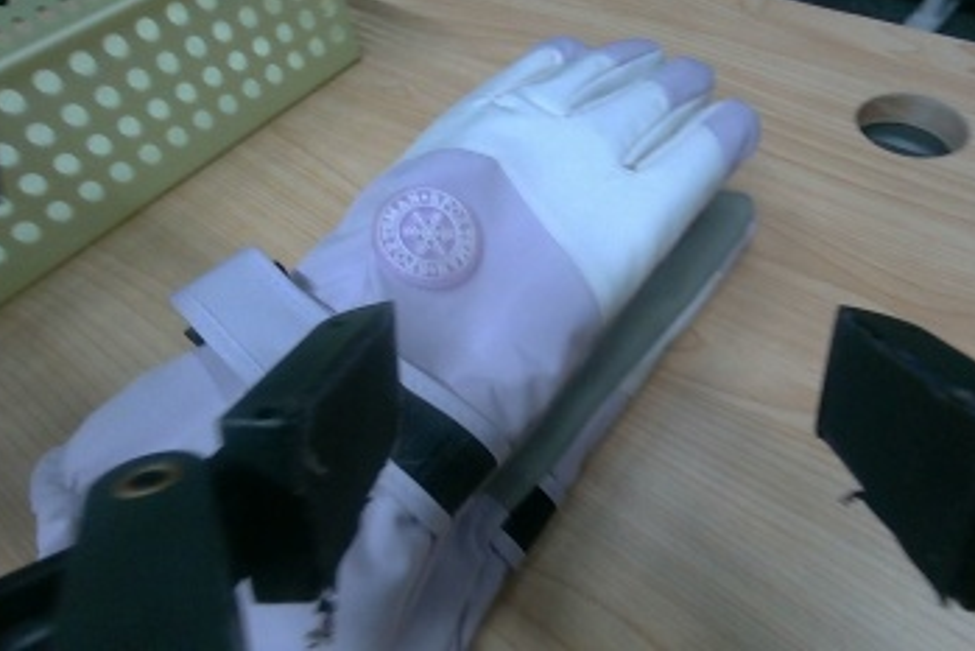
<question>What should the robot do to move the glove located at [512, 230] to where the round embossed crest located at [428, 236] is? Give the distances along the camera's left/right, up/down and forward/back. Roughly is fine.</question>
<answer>2 cm to the left, 0 cm down, 1 cm back</answer>
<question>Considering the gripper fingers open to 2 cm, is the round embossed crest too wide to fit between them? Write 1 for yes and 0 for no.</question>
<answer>1</answer>
